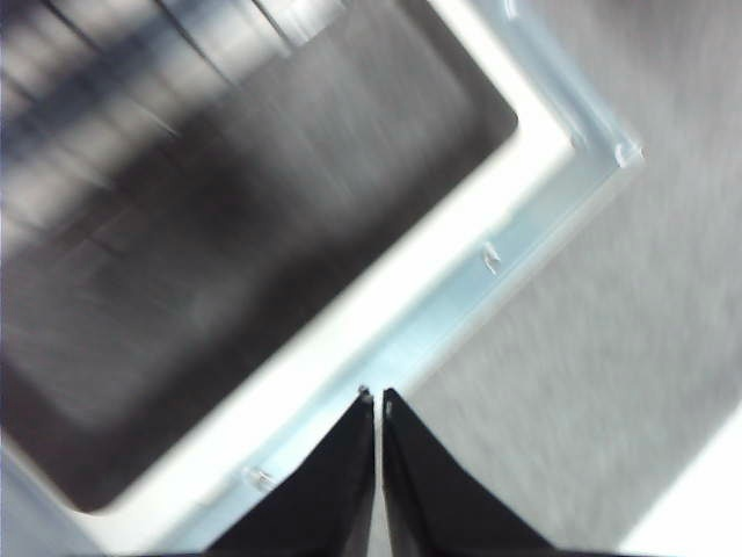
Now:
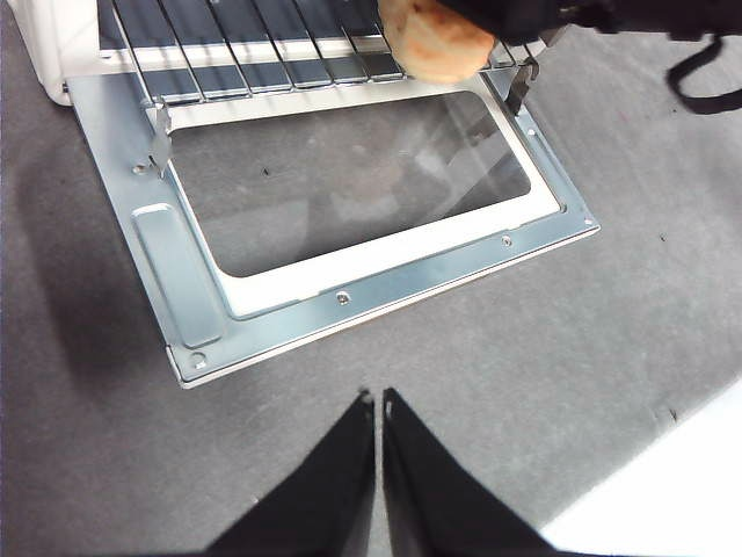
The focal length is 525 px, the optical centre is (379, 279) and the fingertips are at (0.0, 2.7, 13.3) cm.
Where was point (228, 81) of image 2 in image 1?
out of view
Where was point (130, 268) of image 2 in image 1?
out of view
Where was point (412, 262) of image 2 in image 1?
[354, 360]
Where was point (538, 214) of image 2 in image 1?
[534, 177]
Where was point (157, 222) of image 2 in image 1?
out of view
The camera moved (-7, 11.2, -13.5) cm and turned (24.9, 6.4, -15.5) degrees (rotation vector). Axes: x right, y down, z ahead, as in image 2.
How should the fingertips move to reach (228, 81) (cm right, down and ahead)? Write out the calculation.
Match in image 1: out of view, so can't triangulate
Depth by eye ~ 29.1 cm
Right of the camera = (x - centre x) * depth / focal length = (228 - 379) * 29.1 / 525 = -8.4 cm
Down from the camera = (y - centre y) * depth / focal length = (81 - 279) * 29.1 / 525 = -11.0 cm
From the fingertips = (right, down, depth) - fingertips = (-8.4, -11.0, 29.1) - (0.0, 2.7, 13.3) = (-8.4, -13.7, 15.8) cm
Between the fingers? no
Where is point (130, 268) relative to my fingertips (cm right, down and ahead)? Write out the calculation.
Match in image 1: out of view, so can't triangulate
Depth by eye ~ 27.0 cm
Right of the camera = (x - centre x) * depth / focal length = (130 - 379) * 27.0 / 525 = -12.8 cm
Down from the camera = (y - centre y) * depth / focal length = (268 - 279) * 27.0 / 525 = -0.6 cm
From the fingertips = (right, down, depth) - fingertips = (-12.8, -0.6, 27.0) - (0.0, 2.7, 13.3) = (-12.8, -3.3, 13.7) cm
Between the fingers? no
